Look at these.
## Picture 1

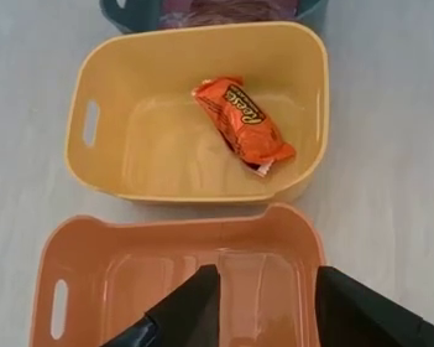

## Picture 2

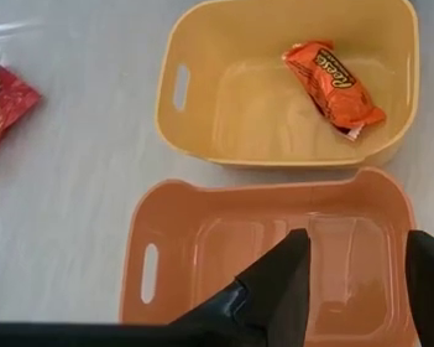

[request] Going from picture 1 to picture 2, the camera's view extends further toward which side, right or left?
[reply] Left.
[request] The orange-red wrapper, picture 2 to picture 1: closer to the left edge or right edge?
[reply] Left edge.
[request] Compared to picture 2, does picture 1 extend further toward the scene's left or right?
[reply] Right.
